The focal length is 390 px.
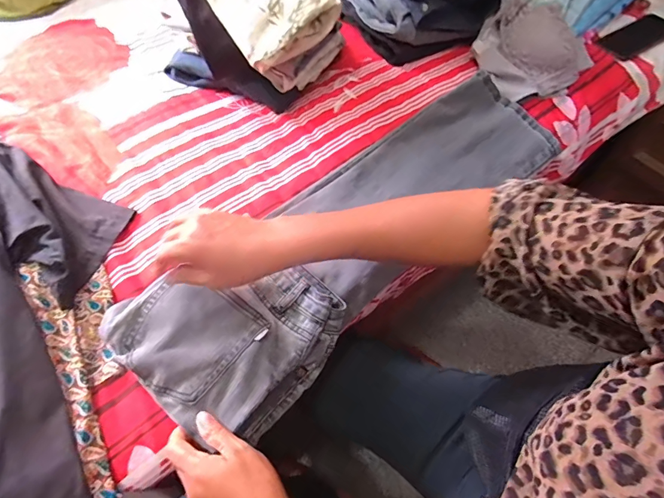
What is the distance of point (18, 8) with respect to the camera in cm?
81.1

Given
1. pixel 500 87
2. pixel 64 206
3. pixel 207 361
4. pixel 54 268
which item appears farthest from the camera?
pixel 500 87

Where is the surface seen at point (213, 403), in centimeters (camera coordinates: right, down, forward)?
(-12.6, 16.4, 41.8)

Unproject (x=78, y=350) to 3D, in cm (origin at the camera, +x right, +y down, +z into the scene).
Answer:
(-29.6, 11.8, 46.1)

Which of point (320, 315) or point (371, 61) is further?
point (371, 61)

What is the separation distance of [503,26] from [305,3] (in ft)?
1.26

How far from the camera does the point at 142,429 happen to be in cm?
45.1

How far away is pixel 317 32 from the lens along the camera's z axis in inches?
24.31

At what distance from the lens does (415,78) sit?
0.72 meters

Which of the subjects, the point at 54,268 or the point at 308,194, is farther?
the point at 308,194

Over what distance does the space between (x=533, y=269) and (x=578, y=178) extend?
86.8 cm

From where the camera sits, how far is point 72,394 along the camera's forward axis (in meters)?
0.44

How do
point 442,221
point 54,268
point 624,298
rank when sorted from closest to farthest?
point 624,298
point 442,221
point 54,268

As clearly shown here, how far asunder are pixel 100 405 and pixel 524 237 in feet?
1.58

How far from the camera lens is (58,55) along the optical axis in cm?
74.3

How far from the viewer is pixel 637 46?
0.78m

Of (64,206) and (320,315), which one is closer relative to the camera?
(320,315)

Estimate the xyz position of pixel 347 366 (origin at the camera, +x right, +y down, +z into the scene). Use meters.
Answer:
(0.023, 0.166, 0.556)

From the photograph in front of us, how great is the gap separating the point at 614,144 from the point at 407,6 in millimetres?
588

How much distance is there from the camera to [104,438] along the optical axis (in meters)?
0.43

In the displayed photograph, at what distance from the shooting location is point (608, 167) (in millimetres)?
959

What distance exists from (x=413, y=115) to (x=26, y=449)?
26.34 inches

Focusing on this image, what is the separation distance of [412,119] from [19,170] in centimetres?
58.6
